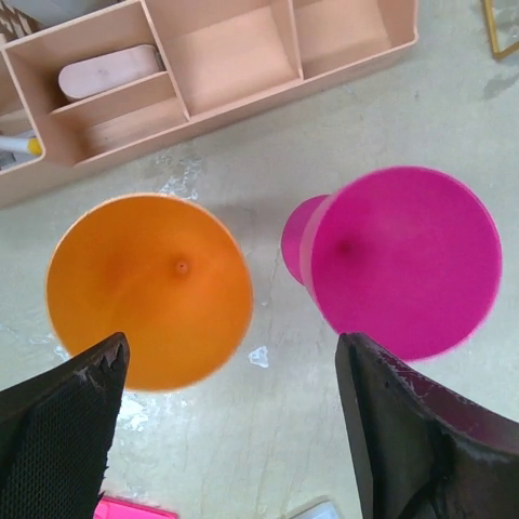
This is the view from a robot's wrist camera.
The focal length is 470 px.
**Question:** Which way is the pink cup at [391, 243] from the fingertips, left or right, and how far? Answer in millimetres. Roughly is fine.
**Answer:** right: 78

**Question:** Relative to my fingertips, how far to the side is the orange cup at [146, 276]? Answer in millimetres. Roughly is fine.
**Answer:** left: 64

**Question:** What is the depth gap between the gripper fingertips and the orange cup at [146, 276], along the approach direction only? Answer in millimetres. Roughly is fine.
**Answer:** 101

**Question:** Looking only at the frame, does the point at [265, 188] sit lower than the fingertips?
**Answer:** no

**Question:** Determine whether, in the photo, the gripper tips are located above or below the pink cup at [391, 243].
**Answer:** below

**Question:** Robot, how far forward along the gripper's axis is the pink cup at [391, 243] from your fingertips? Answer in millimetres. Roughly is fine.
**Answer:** 102

